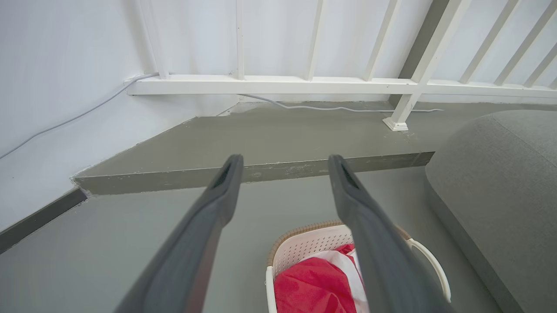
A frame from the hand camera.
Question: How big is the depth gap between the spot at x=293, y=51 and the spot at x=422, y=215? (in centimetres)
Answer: 18.8

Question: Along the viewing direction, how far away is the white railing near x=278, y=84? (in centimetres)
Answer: 58.6

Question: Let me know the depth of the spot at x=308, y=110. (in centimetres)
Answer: 83.9

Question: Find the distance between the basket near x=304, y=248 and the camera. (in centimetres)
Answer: 43.2

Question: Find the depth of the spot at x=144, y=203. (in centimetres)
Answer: 55.3

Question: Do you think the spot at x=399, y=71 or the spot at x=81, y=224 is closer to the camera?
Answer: spot at x=81, y=224

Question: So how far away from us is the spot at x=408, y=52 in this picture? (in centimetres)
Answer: 88.0

